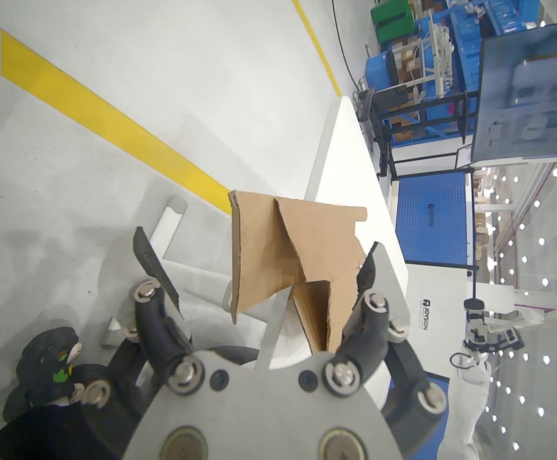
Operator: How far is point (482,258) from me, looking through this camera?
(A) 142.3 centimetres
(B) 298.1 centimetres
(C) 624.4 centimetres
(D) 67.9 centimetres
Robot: (B)
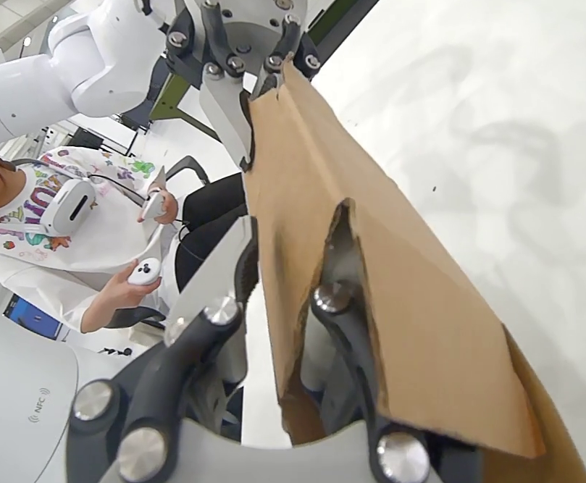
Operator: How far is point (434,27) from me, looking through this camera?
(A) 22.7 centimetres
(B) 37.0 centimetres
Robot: (B)
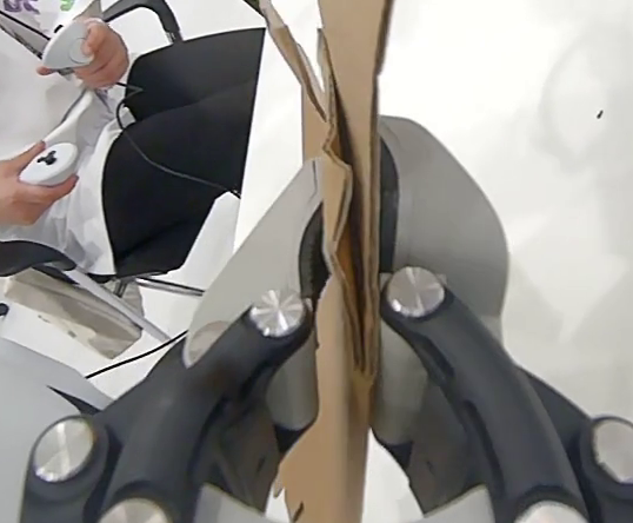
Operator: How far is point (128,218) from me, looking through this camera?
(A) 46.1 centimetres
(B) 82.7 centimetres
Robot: (B)
